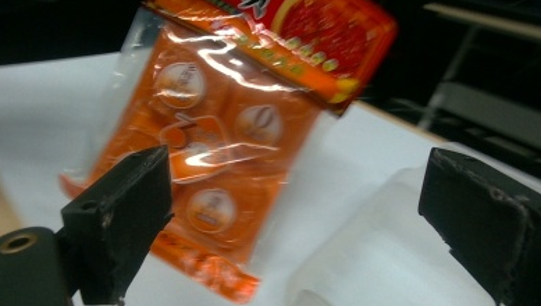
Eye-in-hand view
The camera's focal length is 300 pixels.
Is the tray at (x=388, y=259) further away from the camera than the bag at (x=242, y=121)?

Yes

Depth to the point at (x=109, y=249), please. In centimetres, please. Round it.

~6 cm

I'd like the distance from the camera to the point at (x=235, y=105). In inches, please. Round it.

~9 in

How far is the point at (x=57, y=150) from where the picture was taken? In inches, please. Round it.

~13 in

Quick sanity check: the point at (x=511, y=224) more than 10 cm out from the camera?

No

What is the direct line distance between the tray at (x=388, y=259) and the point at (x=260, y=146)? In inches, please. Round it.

~7 in

